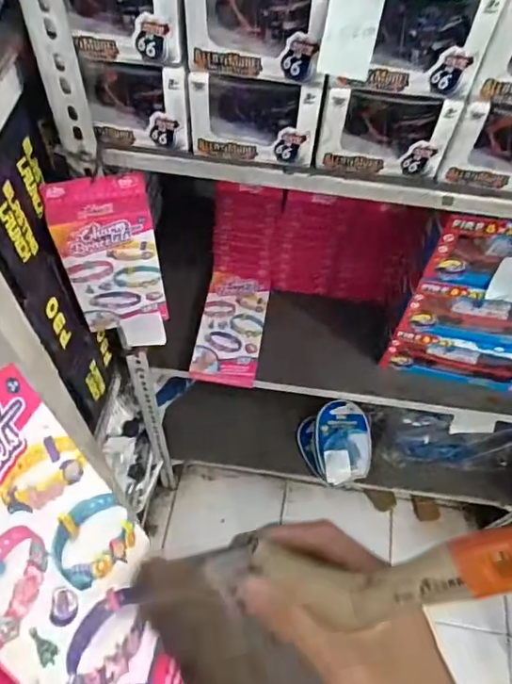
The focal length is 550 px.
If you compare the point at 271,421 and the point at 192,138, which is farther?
the point at 271,421

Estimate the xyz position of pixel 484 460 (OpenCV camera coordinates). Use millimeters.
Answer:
(546, 283, 1310)

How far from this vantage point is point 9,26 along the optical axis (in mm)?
463

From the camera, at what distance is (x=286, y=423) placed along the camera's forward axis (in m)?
1.40

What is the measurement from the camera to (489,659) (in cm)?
138.0

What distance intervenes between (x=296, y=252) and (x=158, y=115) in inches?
18.63

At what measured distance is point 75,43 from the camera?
467mm

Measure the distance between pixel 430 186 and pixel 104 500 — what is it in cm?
43.0

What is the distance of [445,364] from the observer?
93.6 centimetres

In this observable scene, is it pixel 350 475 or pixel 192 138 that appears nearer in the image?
pixel 192 138

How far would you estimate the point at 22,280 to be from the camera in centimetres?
56.3

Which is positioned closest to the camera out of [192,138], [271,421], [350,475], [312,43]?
[312,43]

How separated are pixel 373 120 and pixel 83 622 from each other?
0.47m

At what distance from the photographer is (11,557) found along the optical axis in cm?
26.4

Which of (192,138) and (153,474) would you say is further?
(153,474)

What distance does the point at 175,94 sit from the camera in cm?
50.1

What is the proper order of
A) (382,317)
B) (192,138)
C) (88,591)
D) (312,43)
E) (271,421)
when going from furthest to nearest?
1. (271,421)
2. (382,317)
3. (192,138)
4. (312,43)
5. (88,591)

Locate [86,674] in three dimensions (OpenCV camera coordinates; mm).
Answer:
(-84, 163, 269)

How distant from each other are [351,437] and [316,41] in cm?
100.4

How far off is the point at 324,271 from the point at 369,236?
116mm

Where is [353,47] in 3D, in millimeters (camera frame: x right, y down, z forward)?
(76, -230, 429)

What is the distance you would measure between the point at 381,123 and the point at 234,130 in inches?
5.56

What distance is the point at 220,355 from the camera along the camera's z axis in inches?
36.42
